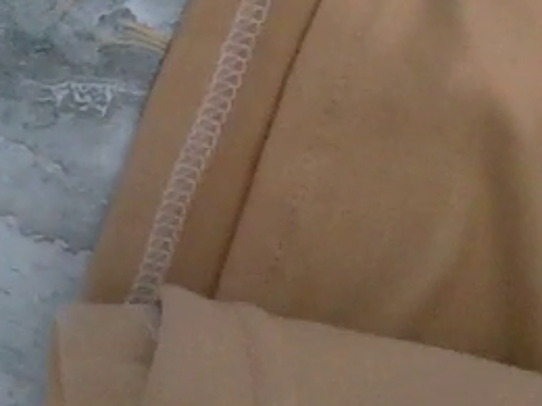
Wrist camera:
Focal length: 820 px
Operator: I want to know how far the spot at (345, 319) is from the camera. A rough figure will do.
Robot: 18 centimetres
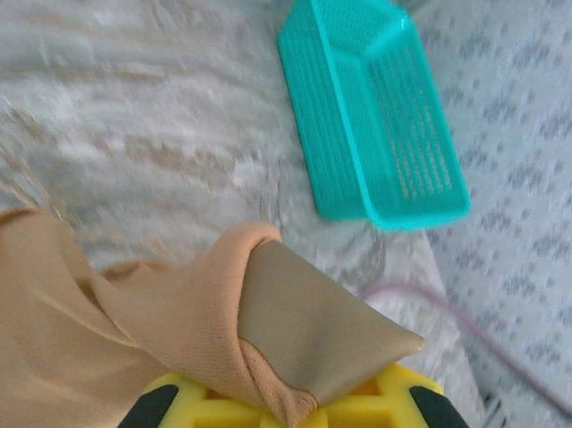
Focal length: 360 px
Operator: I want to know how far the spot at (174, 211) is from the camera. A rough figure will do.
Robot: 36 centimetres
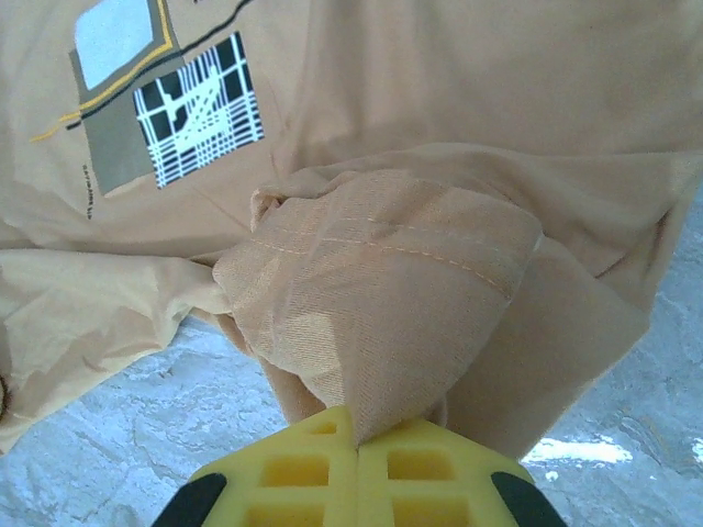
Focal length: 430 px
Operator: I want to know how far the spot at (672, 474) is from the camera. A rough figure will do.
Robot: 15 centimetres
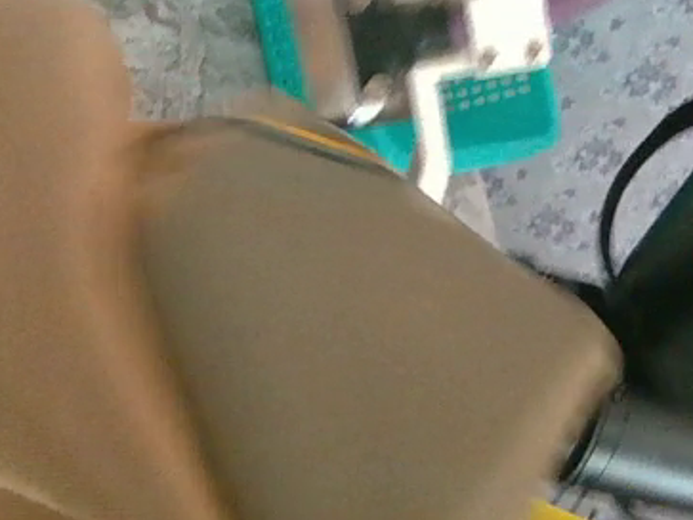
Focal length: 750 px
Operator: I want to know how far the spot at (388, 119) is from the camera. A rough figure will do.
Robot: 16 centimetres
